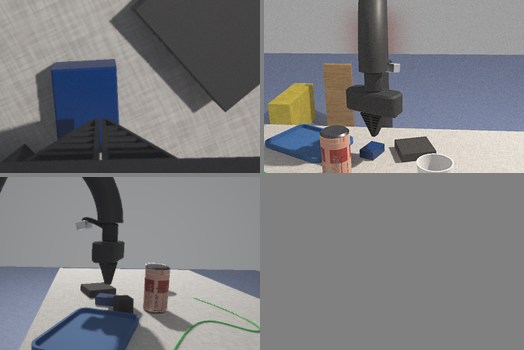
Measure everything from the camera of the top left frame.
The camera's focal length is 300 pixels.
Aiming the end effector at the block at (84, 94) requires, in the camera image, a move up.
